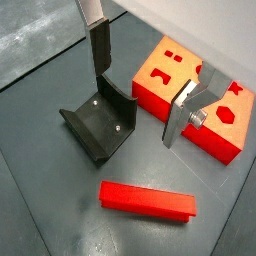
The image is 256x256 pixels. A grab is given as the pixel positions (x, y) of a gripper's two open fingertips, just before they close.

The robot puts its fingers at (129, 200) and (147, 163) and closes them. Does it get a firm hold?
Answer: No

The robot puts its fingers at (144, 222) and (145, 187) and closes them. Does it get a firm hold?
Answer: Yes

